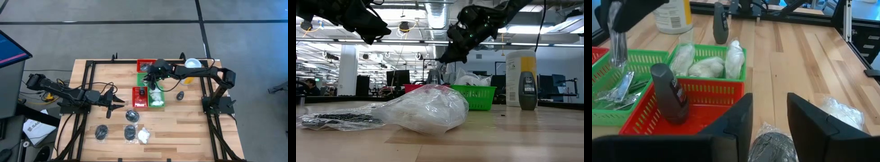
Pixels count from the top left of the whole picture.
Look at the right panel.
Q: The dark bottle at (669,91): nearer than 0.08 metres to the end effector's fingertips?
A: nope
